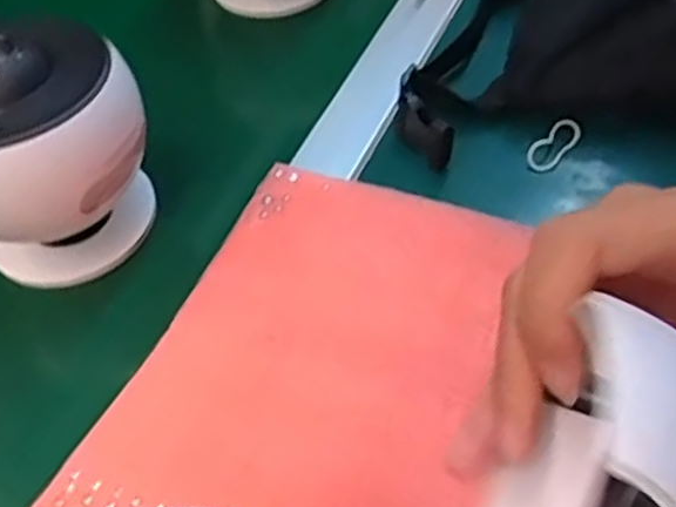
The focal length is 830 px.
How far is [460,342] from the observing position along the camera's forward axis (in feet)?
1.284

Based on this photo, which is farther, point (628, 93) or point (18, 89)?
point (628, 93)

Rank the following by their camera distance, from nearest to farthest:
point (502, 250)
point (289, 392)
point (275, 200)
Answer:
point (289, 392) → point (502, 250) → point (275, 200)

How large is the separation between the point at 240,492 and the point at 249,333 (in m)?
0.081

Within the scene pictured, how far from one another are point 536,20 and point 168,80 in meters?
0.751

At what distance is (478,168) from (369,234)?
0.081 metres

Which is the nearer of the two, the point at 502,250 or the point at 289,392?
the point at 289,392

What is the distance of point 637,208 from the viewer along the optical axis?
0.197 m

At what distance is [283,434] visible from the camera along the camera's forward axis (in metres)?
0.363

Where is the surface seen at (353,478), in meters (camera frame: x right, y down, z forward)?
(0.007, 0.096, 0.350)

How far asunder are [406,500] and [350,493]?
0.024m

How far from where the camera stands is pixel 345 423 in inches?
14.49

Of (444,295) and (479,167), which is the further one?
(479,167)

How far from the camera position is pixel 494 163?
18.50 inches

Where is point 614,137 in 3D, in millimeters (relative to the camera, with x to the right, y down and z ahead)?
(161, -67, 469)

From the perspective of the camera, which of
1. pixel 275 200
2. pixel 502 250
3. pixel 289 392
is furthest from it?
pixel 275 200

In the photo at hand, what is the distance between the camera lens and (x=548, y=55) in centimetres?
48.0

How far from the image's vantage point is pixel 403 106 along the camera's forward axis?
47.5 centimetres

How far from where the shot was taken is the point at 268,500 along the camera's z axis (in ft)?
1.143

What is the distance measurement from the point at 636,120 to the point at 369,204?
0.534 ft

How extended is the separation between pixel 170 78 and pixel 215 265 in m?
0.776

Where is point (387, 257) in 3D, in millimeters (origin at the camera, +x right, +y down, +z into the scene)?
(27, 2, 429)

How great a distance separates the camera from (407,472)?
351 millimetres
